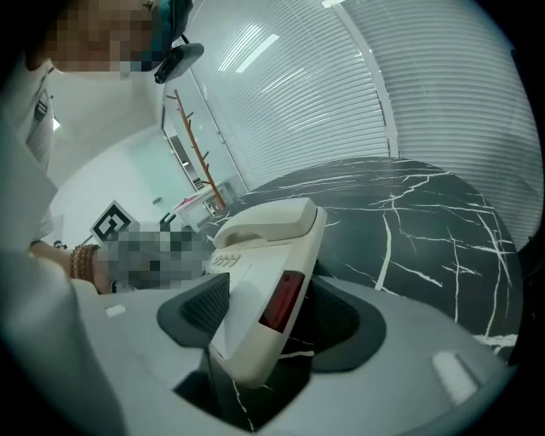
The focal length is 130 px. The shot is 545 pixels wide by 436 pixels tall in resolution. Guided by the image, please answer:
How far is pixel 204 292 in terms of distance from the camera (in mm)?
61

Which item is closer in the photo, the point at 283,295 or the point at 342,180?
the point at 283,295

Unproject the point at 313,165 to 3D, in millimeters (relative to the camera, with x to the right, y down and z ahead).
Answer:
(210, -256, 609)

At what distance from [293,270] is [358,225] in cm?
16.9

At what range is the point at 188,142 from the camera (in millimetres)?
1520

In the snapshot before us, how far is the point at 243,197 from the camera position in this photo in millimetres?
615

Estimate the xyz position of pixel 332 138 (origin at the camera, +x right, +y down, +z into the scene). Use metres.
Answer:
(0.288, -0.372, 0.527)

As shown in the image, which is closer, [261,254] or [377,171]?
[261,254]

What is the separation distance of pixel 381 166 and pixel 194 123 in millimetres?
1692

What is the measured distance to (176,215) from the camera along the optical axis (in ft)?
3.728

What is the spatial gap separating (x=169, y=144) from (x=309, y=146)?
323.6cm

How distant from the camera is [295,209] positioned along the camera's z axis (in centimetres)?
10.5

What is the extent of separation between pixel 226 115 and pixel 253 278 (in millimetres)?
1151

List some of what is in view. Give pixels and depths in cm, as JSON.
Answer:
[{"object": "telephone", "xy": [265, 282], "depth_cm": 8.7}]

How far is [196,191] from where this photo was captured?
2.846 metres

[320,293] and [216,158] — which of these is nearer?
[320,293]

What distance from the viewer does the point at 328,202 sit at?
283mm

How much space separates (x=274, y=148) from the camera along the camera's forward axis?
30.28 inches
